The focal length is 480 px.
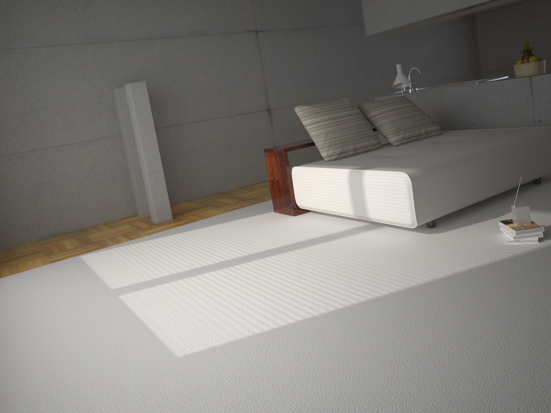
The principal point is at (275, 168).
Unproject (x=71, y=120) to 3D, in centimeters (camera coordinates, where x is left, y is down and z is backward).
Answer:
(257, -61, -600)

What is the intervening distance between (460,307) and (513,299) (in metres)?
0.27

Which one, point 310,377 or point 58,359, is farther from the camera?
point 58,359

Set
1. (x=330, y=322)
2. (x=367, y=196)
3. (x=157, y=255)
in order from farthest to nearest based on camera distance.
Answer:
(x=157, y=255) → (x=367, y=196) → (x=330, y=322)

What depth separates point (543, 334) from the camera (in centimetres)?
210

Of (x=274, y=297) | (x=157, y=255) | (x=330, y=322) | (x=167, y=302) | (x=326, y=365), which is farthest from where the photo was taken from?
(x=157, y=255)

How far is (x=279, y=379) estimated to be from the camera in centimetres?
209

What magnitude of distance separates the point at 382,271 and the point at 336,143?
6.39ft

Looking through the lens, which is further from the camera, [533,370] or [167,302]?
[167,302]

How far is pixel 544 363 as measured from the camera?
1905mm

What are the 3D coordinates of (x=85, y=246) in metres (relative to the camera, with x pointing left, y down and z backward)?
(2.05, 0.84, -5.13)

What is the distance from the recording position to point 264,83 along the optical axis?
7.47m

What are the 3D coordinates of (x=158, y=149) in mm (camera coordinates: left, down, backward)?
(1385, -221, -5629)

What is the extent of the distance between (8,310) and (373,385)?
287cm

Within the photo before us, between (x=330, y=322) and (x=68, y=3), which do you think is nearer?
(x=330, y=322)

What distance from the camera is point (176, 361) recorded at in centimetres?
239

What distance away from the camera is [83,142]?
20.0 ft

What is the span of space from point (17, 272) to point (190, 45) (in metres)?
3.77

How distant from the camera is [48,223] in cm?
589

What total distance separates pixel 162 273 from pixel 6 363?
1.30 meters

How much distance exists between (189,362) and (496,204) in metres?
3.06

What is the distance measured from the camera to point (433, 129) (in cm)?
538

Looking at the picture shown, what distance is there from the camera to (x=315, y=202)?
15.1 feet
